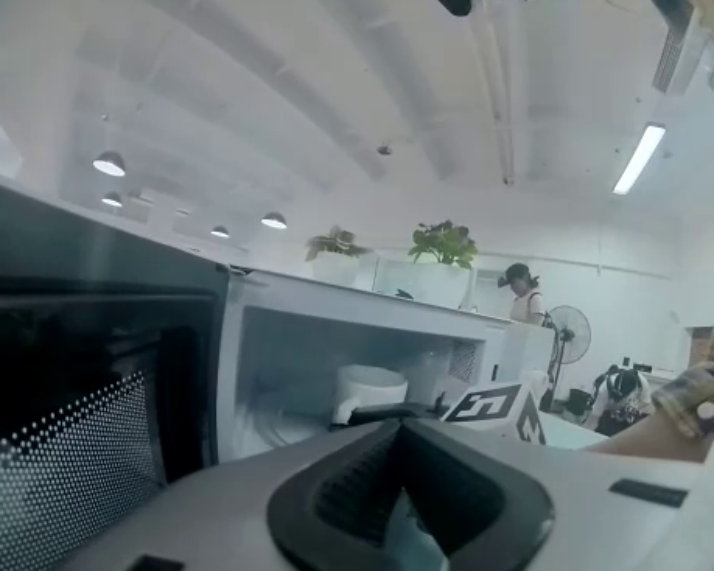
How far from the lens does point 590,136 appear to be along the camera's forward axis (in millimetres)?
1665

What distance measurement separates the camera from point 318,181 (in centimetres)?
488.2

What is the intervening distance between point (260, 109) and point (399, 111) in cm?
208.8

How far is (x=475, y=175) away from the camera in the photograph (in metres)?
3.42

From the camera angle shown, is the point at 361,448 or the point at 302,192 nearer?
the point at 361,448

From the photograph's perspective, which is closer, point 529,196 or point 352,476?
point 352,476

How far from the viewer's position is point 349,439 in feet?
0.28

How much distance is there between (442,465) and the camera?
0.07 meters

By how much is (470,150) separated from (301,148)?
112.59 inches

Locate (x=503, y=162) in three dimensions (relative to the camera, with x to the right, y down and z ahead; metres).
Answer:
(2.001, -1.791, 2.713)

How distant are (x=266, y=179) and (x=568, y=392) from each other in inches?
265.26

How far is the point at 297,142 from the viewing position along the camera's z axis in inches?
148.10

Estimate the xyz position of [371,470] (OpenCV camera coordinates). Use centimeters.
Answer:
(0.3, 7.0, 7.4)

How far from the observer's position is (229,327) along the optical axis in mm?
186

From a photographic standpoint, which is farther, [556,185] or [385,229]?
[385,229]

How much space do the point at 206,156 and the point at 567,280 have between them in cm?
662.2

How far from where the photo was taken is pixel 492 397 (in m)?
0.15
